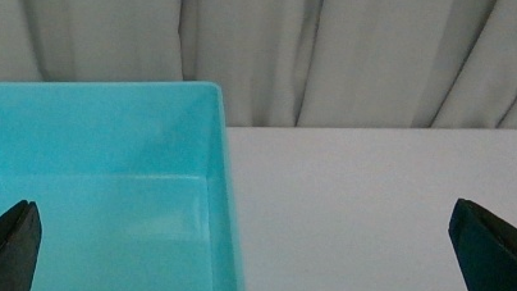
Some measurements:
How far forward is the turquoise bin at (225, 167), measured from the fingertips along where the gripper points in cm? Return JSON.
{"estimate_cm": 20.2}
